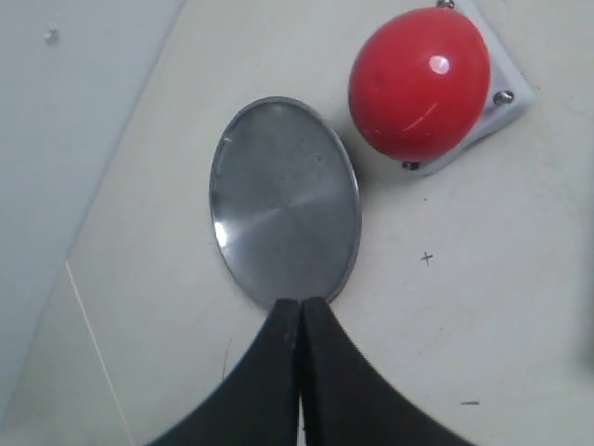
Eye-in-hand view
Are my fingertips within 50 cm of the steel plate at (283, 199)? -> Yes.
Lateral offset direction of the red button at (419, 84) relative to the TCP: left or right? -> Right, judging by the image.
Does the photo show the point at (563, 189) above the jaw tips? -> Yes.
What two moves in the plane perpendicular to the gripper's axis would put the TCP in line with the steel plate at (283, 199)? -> It's 0.4 in to the left and 2.9 in down.
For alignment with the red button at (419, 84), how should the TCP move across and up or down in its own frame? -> Aligning the claw with the red button at (419, 84) in the end effector's frame takes 2.6 in to the right and 1.9 in up.
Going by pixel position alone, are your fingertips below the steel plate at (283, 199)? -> Yes.
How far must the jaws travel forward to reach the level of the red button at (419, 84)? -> Around 6.0 in to go.
